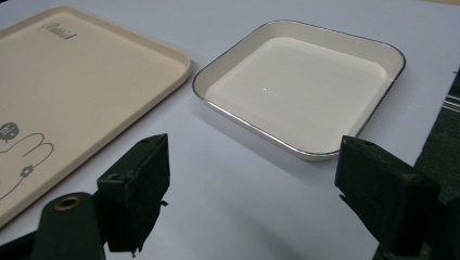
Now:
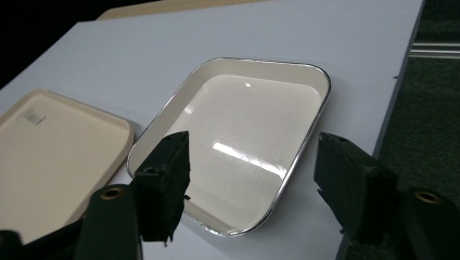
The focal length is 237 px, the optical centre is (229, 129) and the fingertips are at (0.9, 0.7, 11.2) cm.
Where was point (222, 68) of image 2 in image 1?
[289, 31]
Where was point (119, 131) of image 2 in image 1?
[174, 62]
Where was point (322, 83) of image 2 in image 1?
[395, 64]
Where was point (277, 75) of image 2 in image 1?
[346, 48]
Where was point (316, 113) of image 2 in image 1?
[379, 91]
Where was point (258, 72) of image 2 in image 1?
[327, 42]
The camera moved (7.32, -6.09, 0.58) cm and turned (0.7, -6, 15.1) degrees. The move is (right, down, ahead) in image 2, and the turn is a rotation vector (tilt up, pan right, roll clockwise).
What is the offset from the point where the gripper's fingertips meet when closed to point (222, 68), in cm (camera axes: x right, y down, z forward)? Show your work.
Same point in image 1: (289, 31)
Lens distortion: small
With the camera's turn undone = (289, 31) rotated by (-0.7, 6, -15.1) degrees = (287, 16)
Parallax in x = 287 − 222 = 65 px
Pixels from centre = 287 − 229 = 58 px
Depth = (focal length × move right − pixels from centre × move ahead) / parallax = (237 × 7.32 − 58 × 0.58) / 65 = (1734.84 − 33.64) / 65 = 1701.2 / 65 = 26.2 cm
Right of the camera = (x − centre x) × depth / focal length = (222 − 229) × 26.2 / 237 = -0.8 cm
Down from the camera = (y − centre y) × depth / focal length = (68 − 129) × 26.2 / 237 = -6.7 cm
Offset = (right, down, depth) − fingertips = (-0.8, -6.7, 26.2) − (0.9, 0.7, 11.2) = (-1.7, -7.4, 15.0) cm
Between the fingers? no
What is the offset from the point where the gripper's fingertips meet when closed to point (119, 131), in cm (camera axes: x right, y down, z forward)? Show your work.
Same point in image 1: (174, 62)
Lens distortion: small
With the camera's turn undone = (174, 62) rotated by (-0.7, 6, -15.1) degrees = (185, 80)
Parallax in x = 185 − 119 = 66 px
Pixels from centre = 185 − 229 = -44 px
Depth = (focal length × move right − pixels from centre × move ahead) / parallax = (237 × 7.32 − (-44) × 0.58) / 66 = (1734.84 − (-25.52)) / 66 = 1760.36 / 66 = 26.7 cm
Right of the camera = (x − centre x) × depth / focal length = (119 − 229) × 26.7 / 237 = -12.4 cm
Down from the camera = (y − centre y) × depth / focal length = (131 − 129) × 26.7 / 237 = 0.2 cm
Offset = (right, down, depth) − fingertips = (-12.4, 0.2, 26.7) − (0.9, 0.7, 11.2) = (-13.3, -0.5, 15.5) cm
Between the fingers? no
